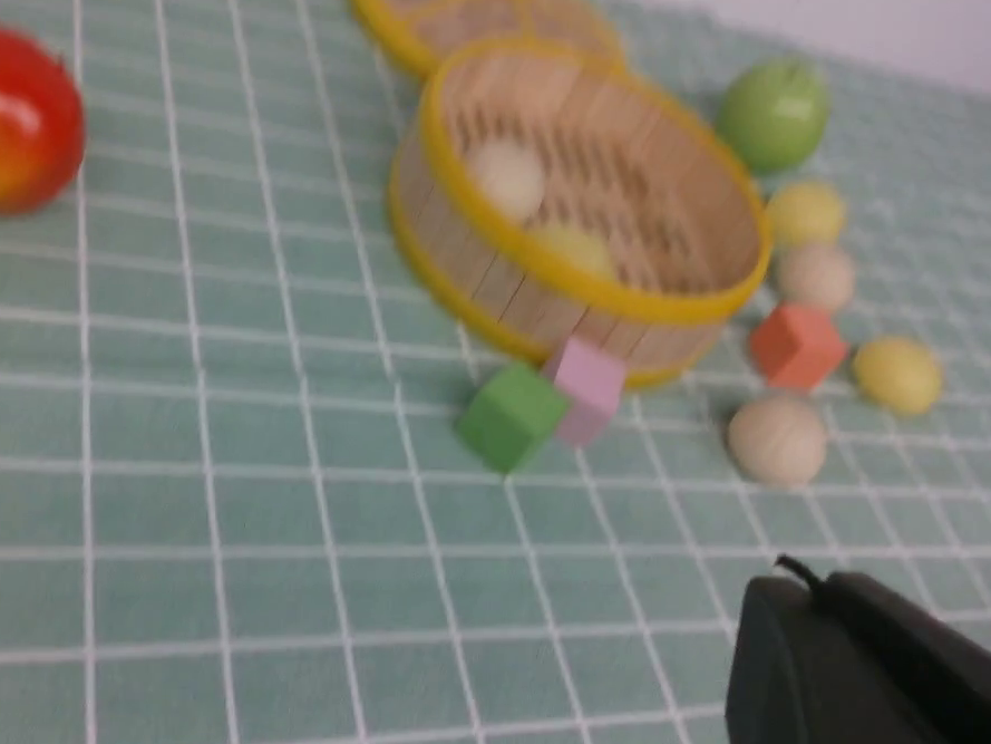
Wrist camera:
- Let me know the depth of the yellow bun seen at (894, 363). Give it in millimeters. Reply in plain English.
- From where the picture was taken, the yellow bun seen at (894, 363) is about 627 mm away.
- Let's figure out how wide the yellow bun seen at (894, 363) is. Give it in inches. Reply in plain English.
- Width-wise, the yellow bun seen at (894, 363) comes in at 2.2 in.
